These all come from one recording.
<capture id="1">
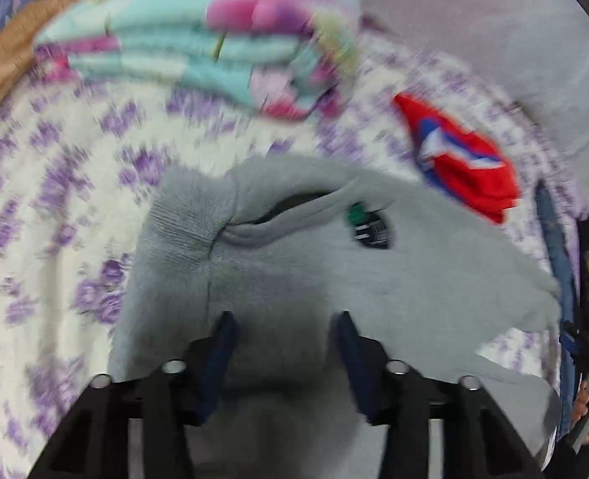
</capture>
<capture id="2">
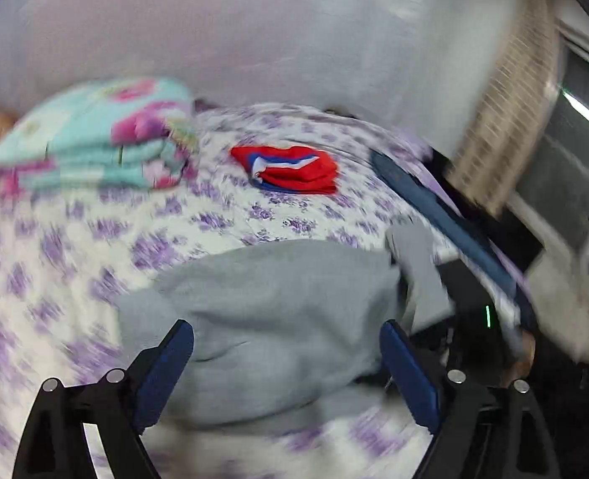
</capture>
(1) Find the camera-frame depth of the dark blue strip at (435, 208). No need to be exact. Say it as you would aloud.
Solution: seven hundred sixty-five millimetres
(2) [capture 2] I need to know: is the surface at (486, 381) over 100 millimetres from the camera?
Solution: yes
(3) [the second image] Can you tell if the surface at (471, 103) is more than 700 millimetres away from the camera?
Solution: yes
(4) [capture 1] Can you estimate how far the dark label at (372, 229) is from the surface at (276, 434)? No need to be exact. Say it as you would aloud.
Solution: one hundred forty-nine millimetres
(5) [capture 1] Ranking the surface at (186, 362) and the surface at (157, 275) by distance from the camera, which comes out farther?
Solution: the surface at (157, 275)
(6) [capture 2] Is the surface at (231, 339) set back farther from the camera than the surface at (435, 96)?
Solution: no
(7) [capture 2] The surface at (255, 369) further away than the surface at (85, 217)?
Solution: no
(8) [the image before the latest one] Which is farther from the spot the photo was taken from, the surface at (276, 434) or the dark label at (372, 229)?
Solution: the dark label at (372, 229)
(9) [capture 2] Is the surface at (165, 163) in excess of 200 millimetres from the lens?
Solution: yes
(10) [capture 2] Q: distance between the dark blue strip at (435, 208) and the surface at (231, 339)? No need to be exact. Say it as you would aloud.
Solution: seven hundred ninety millimetres
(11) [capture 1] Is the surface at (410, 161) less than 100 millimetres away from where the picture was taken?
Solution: no
